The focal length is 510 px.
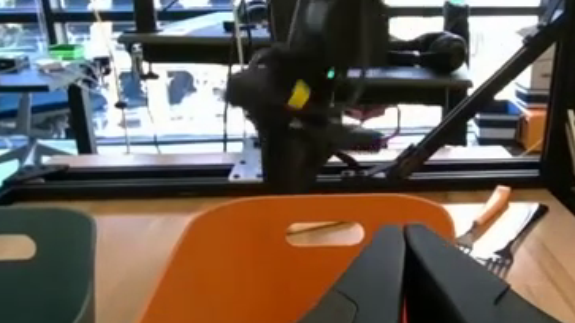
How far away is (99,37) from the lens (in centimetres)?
326.5

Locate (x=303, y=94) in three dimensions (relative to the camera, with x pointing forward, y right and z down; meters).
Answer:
(0.464, 0.015, -0.061)

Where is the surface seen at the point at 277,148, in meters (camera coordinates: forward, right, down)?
(0.507, -0.008, -0.013)

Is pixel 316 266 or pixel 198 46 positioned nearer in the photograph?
pixel 316 266

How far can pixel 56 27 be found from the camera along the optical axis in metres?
3.239

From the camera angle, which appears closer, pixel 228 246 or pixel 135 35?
pixel 228 246

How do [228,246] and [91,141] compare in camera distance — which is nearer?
[228,246]

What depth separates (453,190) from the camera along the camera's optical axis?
26.68 inches

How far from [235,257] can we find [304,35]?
0.200 meters

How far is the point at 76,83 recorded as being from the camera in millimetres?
2060

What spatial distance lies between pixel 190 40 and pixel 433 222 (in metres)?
0.889

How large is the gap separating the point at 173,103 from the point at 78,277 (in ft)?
9.308

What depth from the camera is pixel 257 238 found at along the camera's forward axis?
15.50 inches

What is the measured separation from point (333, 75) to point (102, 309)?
0.958ft

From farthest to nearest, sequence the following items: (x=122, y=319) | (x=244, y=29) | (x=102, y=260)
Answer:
(x=244, y=29), (x=102, y=260), (x=122, y=319)

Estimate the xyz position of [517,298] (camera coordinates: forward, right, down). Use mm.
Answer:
(68, 32, 19)

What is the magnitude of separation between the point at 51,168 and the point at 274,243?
0.481 meters

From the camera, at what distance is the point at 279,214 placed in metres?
0.392

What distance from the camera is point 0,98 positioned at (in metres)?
2.759

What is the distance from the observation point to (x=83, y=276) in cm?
39.1

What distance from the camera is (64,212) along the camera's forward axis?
0.394m

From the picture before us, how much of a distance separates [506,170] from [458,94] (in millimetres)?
394

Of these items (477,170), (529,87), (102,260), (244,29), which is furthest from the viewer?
(529,87)
